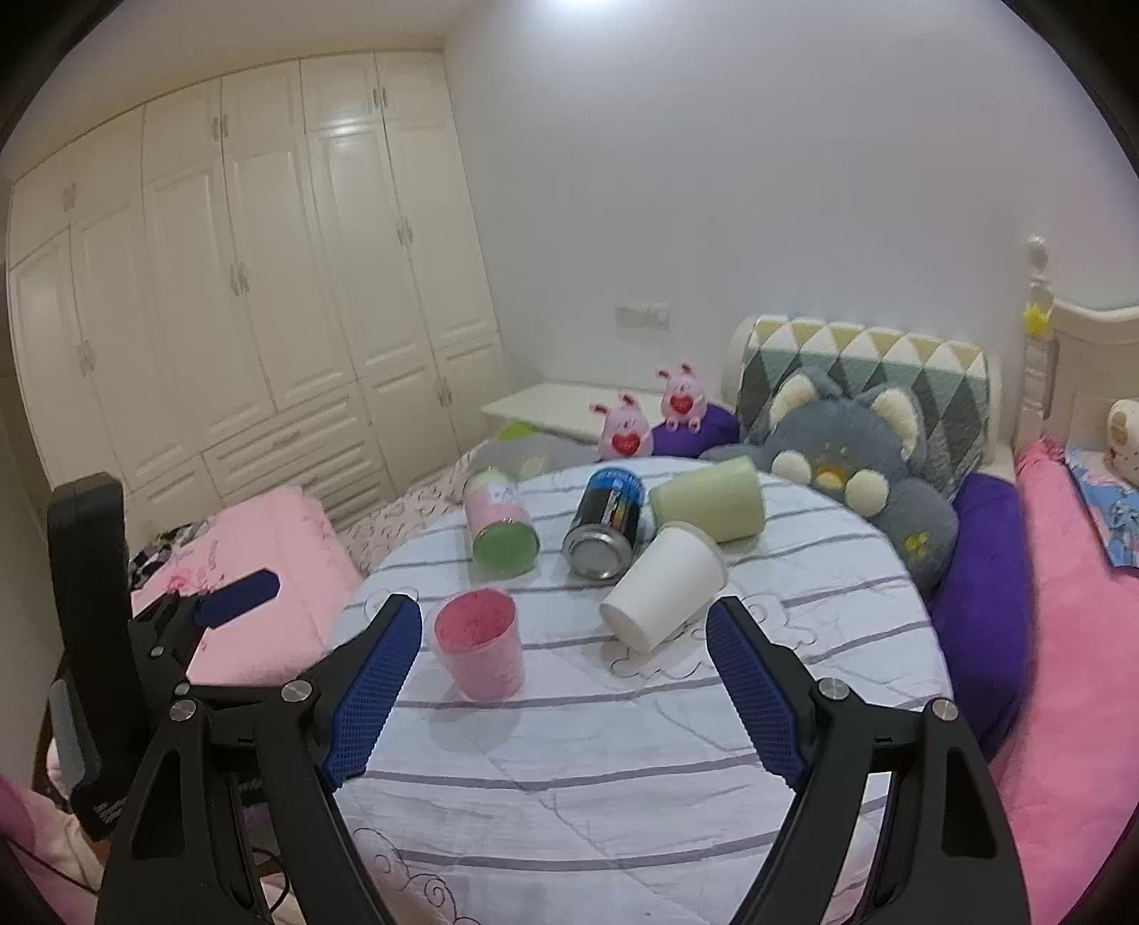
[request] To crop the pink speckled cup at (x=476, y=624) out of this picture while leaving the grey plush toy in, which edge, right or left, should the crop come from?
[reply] Left
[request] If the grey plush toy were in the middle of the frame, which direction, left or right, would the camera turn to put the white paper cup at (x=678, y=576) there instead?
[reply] Left
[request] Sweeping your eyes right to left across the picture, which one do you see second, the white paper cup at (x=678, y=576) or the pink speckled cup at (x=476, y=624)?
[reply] The pink speckled cup
